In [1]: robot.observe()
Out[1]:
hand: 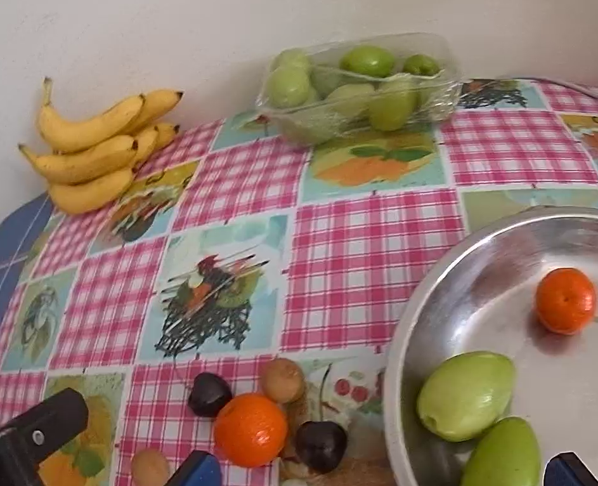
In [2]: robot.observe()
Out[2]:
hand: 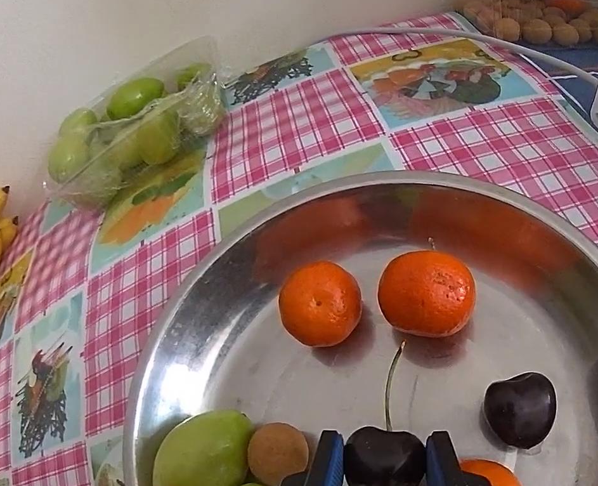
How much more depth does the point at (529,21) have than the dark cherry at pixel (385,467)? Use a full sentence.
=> The point at (529,21) is more remote from the camera than the dark cherry at pixel (385,467) by 17.5cm.
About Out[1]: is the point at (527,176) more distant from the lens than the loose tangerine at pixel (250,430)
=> yes
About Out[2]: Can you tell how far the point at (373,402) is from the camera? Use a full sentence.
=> From the look of it, the point at (373,402) is 15.6cm from the camera.
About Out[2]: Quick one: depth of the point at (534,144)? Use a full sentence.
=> The camera's distance to the point at (534,144) comes out to 20.7cm.
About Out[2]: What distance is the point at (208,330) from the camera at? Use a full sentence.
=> The camera's distance to the point at (208,330) comes out to 19.3cm.
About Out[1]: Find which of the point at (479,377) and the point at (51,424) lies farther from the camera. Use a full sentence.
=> Between the point at (479,377) and the point at (51,424), the greater distance from the camera belongs to the point at (479,377).
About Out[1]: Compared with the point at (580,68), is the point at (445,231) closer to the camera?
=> yes
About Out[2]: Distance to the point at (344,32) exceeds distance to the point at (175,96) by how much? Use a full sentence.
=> The extra depth of the point at (344,32) over the point at (175,96) is 6.8cm.
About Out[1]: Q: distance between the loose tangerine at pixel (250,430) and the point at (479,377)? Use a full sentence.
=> The point at (479,377) lies at a distance from the loose tangerine at pixel (250,430) of about 11.4cm.
